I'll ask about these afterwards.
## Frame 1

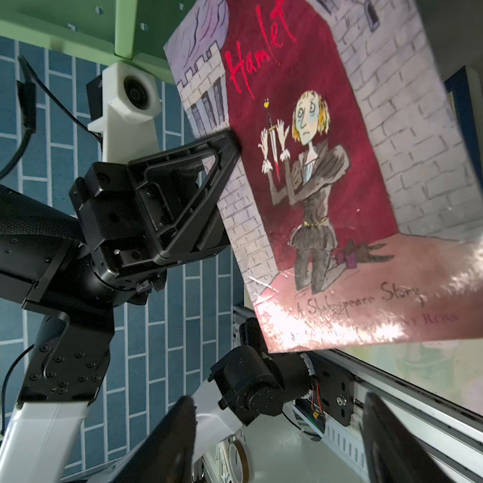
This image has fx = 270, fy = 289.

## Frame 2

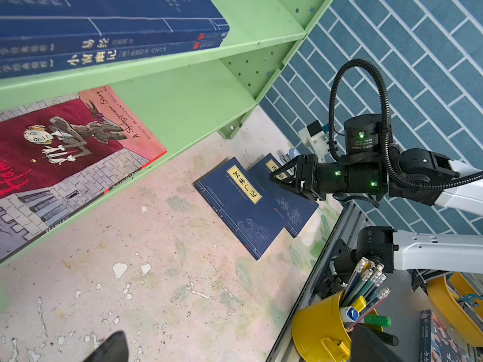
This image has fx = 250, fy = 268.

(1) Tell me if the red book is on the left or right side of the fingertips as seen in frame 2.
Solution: left
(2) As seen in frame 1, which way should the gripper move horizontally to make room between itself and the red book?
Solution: left
